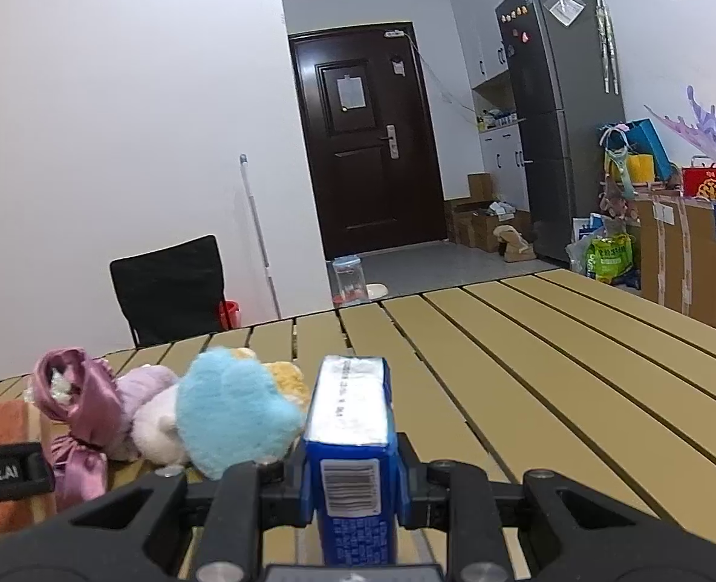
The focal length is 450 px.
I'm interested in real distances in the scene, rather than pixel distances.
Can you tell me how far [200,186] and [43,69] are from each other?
0.987m

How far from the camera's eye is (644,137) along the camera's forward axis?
1960 mm

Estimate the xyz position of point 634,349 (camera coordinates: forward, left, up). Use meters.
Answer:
(0.346, -0.248, -0.047)

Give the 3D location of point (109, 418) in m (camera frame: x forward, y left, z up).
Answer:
(0.264, 0.170, -0.083)

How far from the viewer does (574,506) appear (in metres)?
0.075

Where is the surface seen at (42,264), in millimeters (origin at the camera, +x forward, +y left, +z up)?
(1629, 1385, 156)

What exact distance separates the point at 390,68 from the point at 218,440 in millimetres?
4219

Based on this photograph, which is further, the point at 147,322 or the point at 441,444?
the point at 147,322

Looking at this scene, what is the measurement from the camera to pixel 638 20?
1905 millimetres

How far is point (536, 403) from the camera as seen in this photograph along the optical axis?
0.297m

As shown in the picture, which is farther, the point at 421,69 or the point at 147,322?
the point at 421,69

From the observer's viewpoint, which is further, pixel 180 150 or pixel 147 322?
pixel 180 150

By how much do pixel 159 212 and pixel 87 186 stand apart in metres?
0.358

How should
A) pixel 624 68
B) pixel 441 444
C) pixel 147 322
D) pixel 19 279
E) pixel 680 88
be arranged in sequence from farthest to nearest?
pixel 624 68 > pixel 680 88 > pixel 19 279 > pixel 147 322 > pixel 441 444

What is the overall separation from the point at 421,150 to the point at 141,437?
407.3cm

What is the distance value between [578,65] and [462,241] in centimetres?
198.0

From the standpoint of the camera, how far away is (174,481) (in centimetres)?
8.2

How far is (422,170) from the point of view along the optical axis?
4.061 metres

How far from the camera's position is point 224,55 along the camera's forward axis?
1586 mm

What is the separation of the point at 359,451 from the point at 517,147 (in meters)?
3.675

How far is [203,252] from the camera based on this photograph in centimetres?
128.6

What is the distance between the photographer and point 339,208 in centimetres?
403.6

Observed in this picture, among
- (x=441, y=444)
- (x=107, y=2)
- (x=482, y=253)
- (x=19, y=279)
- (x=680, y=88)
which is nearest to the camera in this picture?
(x=441, y=444)
